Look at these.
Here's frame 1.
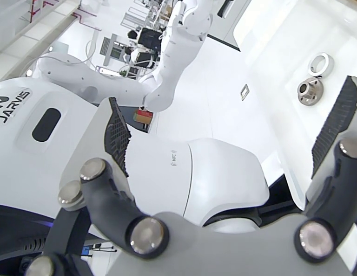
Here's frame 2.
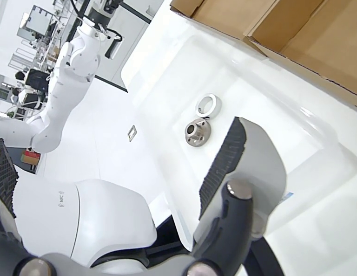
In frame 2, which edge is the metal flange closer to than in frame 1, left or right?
Left.
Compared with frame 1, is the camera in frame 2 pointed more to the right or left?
Right.
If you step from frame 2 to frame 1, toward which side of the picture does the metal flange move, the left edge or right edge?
Right edge.
